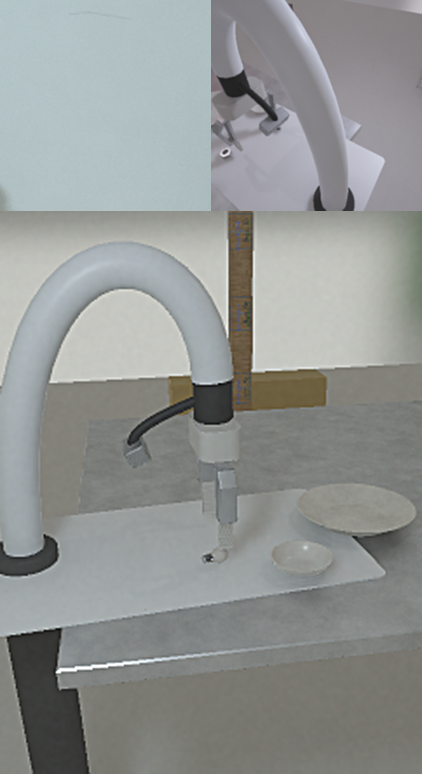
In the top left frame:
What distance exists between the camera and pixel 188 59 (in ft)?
0.491

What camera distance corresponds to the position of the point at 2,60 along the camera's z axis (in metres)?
0.146

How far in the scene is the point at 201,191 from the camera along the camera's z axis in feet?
0.565

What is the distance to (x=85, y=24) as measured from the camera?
0.468 ft

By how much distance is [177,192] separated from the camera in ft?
0.563

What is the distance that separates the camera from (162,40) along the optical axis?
0.481 feet

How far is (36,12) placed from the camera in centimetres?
14.0

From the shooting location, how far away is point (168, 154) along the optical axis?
0.164 meters

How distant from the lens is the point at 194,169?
168 millimetres
